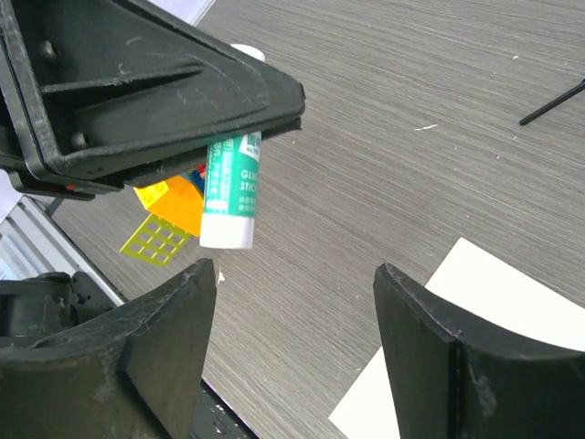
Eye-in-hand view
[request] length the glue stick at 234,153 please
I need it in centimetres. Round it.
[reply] ~4cm
